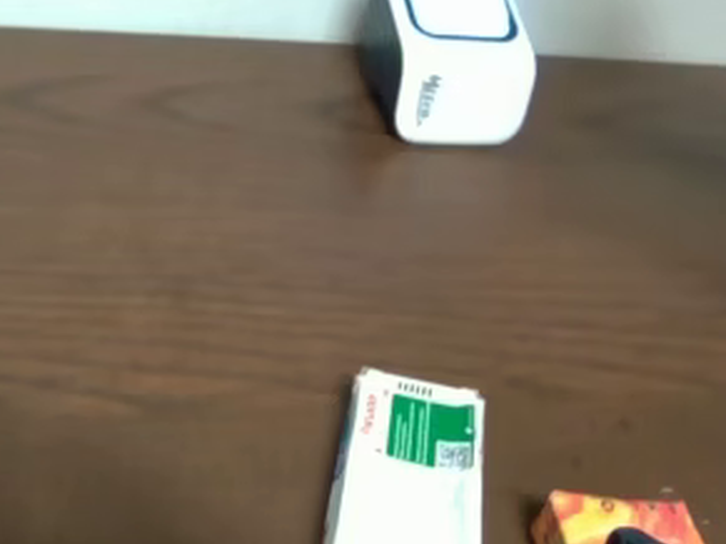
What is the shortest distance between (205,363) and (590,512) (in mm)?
164

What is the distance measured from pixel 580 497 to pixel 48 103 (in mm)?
373

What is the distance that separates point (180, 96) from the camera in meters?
0.518

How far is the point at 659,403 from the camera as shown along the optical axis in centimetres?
39.7

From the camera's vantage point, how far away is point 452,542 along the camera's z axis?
28.7 cm

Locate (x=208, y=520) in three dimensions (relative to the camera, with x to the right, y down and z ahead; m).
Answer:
(-0.058, 0.092, 0.294)

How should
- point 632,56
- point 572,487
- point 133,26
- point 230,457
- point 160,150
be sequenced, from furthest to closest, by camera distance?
point 632,56 > point 133,26 > point 160,150 > point 572,487 > point 230,457

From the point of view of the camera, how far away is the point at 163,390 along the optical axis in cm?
33.4

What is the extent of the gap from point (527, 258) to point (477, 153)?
0.346 feet

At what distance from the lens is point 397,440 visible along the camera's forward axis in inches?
12.44

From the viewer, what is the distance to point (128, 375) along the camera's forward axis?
33.6 cm

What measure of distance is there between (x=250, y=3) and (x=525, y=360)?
0.340m

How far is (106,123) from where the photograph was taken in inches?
18.77

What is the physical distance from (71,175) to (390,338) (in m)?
0.197

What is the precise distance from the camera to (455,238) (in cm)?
46.2

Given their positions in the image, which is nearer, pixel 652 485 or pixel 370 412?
pixel 370 412

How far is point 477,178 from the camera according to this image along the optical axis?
1.691 ft

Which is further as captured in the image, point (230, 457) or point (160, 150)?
point (160, 150)

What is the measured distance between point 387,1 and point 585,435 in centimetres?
29.5

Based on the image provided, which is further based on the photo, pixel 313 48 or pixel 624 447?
pixel 313 48

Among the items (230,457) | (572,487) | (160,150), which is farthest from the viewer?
(160,150)

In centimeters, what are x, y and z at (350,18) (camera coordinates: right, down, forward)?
(-1.1, -18.9, 61.3)

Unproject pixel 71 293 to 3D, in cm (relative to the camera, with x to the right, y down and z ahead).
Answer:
(-13.6, 1.0, 36.4)
